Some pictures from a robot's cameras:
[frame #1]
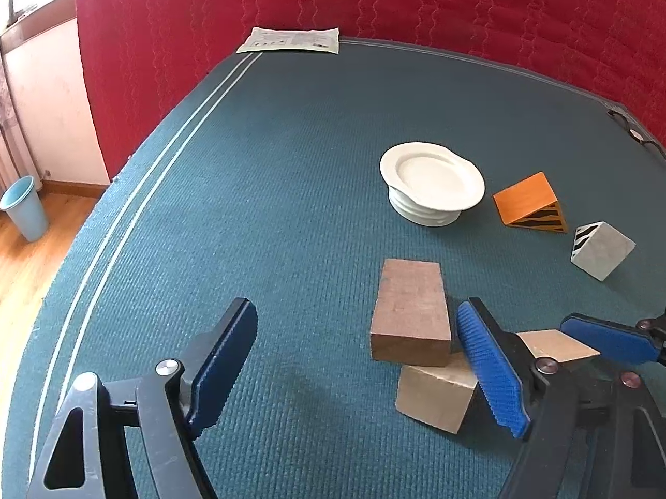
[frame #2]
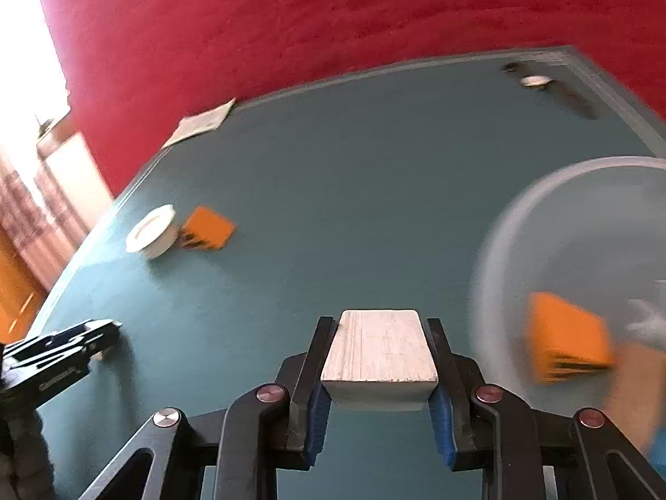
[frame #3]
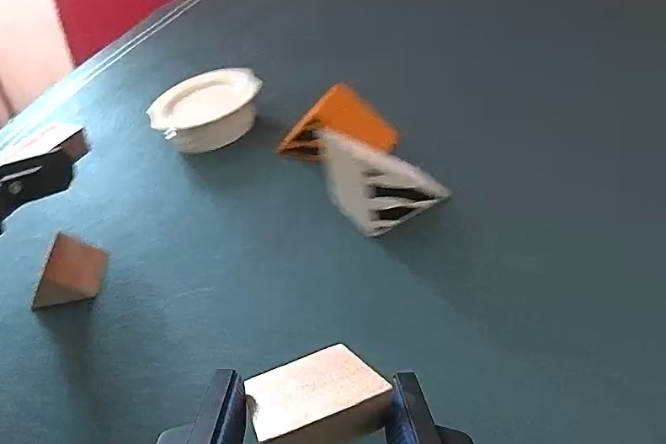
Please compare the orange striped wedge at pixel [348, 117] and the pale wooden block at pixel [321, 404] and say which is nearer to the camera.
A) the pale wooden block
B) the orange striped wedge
A) the pale wooden block
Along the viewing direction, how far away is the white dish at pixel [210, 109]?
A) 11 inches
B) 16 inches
A) 11 inches
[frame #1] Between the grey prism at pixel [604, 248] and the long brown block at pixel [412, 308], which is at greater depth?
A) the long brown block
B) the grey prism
B) the grey prism
